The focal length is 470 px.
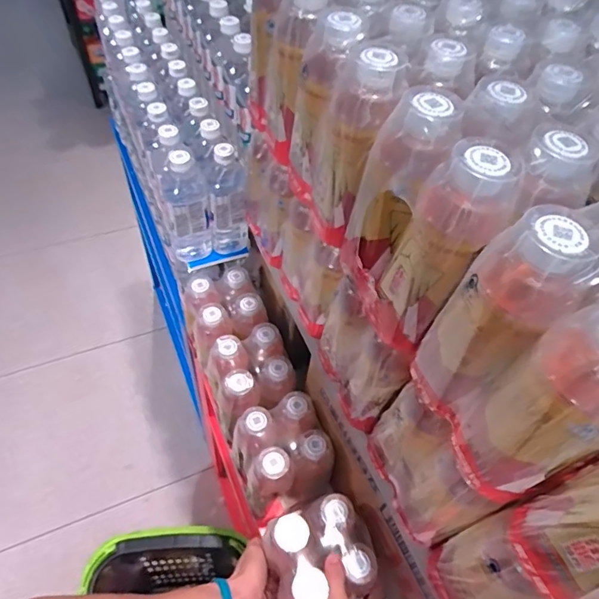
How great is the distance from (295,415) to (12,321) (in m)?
1.86

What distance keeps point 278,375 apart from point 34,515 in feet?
4.21

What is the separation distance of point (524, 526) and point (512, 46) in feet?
1.26

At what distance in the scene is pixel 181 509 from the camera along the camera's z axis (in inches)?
63.24

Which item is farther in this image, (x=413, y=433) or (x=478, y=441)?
(x=413, y=433)

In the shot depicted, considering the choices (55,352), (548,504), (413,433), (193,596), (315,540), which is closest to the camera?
(548,504)

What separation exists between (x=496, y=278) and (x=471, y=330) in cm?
3.8

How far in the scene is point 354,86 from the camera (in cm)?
38.0

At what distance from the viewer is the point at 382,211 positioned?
38.0 cm

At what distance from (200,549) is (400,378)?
2.912 feet

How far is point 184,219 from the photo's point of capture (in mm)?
750

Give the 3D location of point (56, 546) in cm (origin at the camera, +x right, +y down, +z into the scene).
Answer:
(-76.2, 77.5, 148.8)

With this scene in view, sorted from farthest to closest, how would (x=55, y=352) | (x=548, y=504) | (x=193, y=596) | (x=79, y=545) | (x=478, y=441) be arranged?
(x=55, y=352) → (x=79, y=545) → (x=193, y=596) → (x=478, y=441) → (x=548, y=504)

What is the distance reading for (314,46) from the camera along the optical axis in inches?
16.77

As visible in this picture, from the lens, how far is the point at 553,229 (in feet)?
0.87

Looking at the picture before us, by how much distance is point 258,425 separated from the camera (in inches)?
27.19

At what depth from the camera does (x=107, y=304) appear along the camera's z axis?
2060 millimetres

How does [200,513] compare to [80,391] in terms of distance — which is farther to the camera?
[80,391]

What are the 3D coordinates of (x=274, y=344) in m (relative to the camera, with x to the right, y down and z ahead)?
(-0.042, 0.074, 0.778)

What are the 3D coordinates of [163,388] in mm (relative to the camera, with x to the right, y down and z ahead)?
(-519, 339, 1806)

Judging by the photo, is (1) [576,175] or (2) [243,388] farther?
(2) [243,388]

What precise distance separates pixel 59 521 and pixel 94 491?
0.13 meters

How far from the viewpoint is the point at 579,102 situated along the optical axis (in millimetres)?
373
